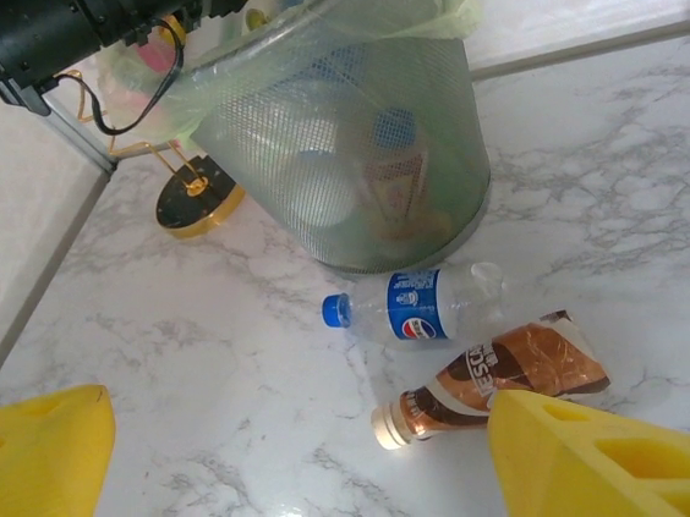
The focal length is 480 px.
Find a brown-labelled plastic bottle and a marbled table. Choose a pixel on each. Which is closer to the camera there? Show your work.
Brown-labelled plastic bottle: at (494, 377), depth: about 31.8 cm
Marbled table: at (189, 407), depth: about 49.7 cm
Compare the depths: 31.8 < 49.7
Closer: brown-labelled plastic bottle
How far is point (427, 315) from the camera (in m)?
0.38
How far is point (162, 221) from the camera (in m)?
0.69
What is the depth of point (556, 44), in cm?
54.1
